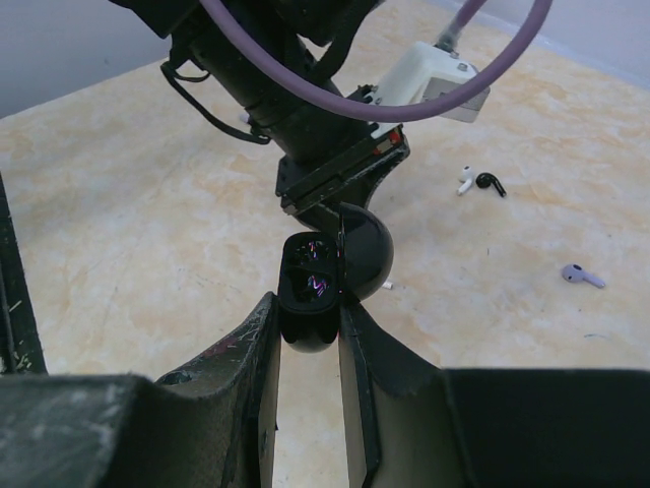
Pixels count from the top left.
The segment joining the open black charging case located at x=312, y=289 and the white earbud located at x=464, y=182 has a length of 32.2 centimetres.
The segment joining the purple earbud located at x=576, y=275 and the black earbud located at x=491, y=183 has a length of 12.5 centimetres.
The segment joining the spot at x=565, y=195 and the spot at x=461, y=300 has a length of 16.7 centimetres.
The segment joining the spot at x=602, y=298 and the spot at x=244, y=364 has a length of 33.6 centimetres.
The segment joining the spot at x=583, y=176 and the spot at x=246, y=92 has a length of 35.2 centimetres.
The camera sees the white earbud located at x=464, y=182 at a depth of 40.6 centimetres.
